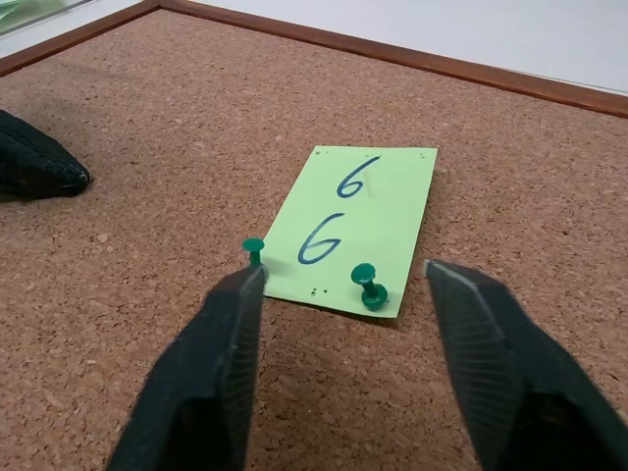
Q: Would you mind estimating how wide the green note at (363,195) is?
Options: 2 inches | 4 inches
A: 2 inches
